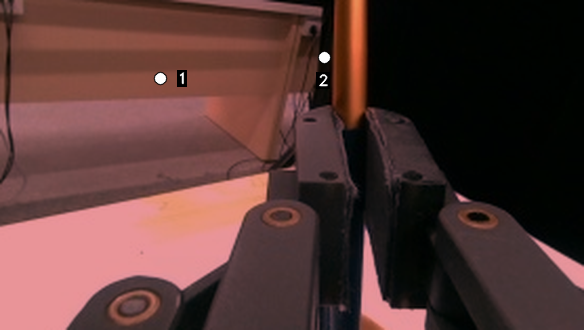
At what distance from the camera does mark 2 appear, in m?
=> 1.60 m.
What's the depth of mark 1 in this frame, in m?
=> 1.64 m.
